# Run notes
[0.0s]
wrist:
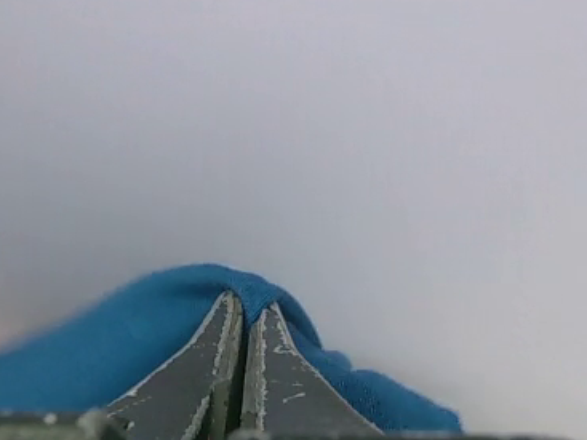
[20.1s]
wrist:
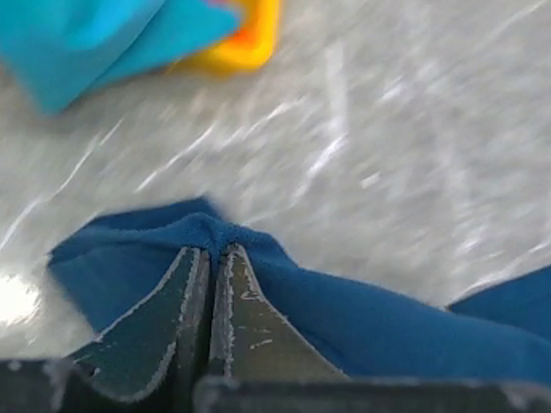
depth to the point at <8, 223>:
410 millimetres.
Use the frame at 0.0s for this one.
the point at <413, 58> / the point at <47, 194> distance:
203 millimetres.
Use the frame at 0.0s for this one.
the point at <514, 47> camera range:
234 millimetres.
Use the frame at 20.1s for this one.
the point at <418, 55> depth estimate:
593 millimetres.
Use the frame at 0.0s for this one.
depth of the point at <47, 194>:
330 millimetres.
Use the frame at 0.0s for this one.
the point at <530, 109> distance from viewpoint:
249 millimetres.
